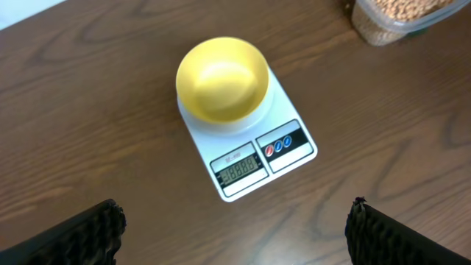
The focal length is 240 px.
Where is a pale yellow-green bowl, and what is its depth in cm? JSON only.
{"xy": [223, 69], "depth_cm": 33.9}
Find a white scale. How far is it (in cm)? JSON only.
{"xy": [251, 154], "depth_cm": 33.7}
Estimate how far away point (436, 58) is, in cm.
38.1
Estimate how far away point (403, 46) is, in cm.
39.0
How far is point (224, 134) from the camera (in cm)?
32.9
